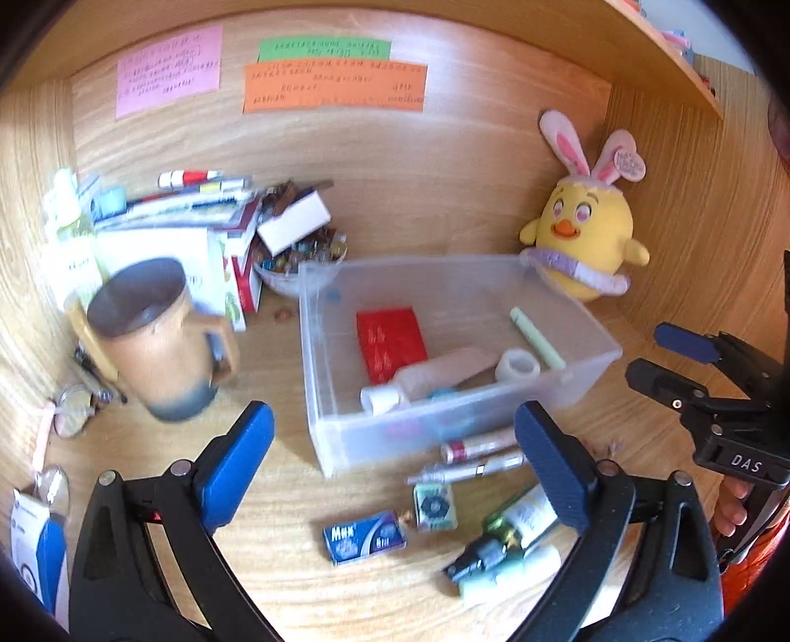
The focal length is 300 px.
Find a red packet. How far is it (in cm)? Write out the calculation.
Pixel: (390, 340)
Edge pixels: (361, 350), (420, 333)
Size in pixels = sqrt((420 - 361)^2 + (350 - 333)^2) = 61 px
Real size: about 5.7 cm
Depth = focal length * real size / size in pixels = 300 * 5.7 / 61 = 28.0 cm
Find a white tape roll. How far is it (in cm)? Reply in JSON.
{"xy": [519, 364], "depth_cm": 26.7}
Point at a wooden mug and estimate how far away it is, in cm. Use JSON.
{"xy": [143, 319], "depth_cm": 14.2}
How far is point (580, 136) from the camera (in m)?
0.348
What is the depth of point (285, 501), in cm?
17.5
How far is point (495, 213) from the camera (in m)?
0.423
